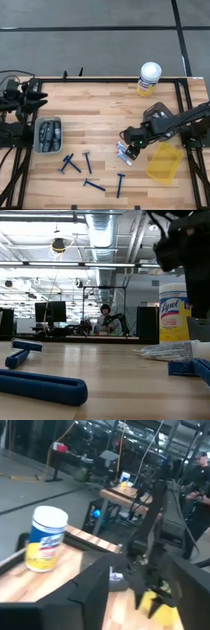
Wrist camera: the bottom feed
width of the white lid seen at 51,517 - 10.6 centimetres.
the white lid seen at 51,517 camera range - 60.6 centimetres.
